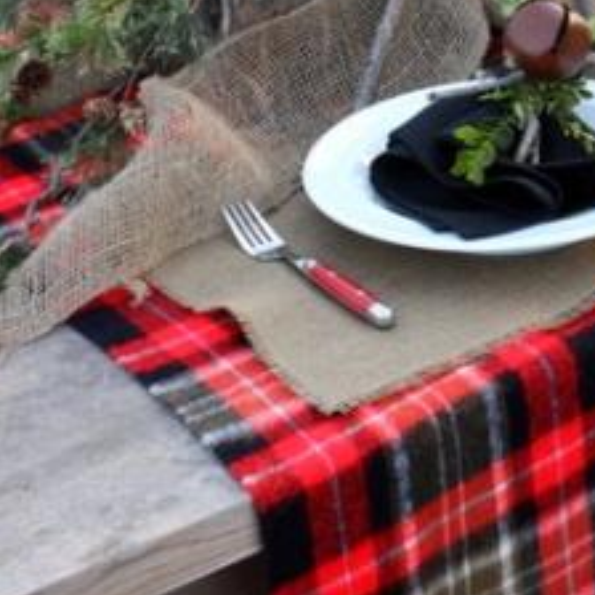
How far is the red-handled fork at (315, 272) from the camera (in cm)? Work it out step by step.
Opposite edges: (224, 208), (385, 329)
Real size ≈ 14.1 cm
Apparent size = √((385 - 224)² + (329 - 208)²) = 201 px
Focal length ≈ 1990 px
Depth = focal length · real size / apparent size = 1990 · 14.1 / 201 = 139.6 cm
